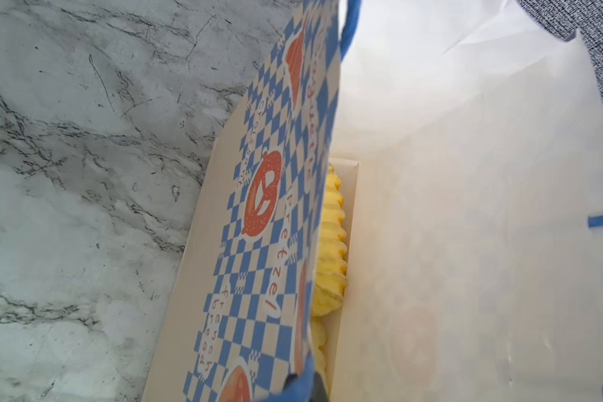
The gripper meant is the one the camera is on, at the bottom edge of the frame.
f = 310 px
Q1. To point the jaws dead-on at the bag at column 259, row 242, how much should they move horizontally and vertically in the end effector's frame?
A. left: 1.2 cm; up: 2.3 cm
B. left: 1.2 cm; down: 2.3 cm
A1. A. left: 1.2 cm; up: 2.3 cm

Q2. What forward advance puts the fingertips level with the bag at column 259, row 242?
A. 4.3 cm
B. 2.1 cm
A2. A. 4.3 cm

